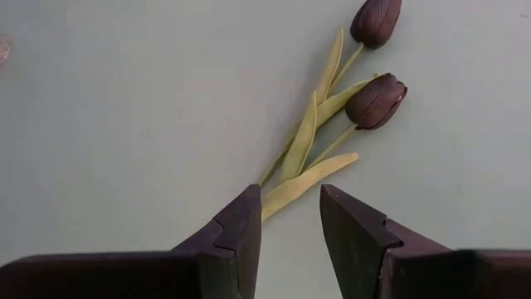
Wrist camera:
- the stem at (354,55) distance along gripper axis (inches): 5.5
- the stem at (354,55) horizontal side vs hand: right
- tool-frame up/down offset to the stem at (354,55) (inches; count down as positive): -2.0
